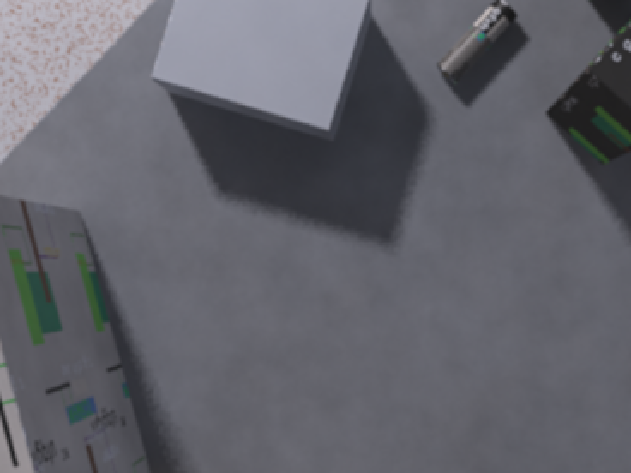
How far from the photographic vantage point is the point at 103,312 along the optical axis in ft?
3.365

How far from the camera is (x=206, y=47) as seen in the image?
965mm

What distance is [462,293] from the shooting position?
3.357 ft

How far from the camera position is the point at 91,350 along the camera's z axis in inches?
37.52

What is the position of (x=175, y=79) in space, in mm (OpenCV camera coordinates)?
(-102, -114, 965)

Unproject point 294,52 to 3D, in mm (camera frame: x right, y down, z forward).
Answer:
(-16, -134, 961)

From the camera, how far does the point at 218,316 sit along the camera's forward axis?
1033 millimetres

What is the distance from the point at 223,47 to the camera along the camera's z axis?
3.163 ft

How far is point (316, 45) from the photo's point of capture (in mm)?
961

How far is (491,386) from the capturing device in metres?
1.020

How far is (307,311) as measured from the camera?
1029mm
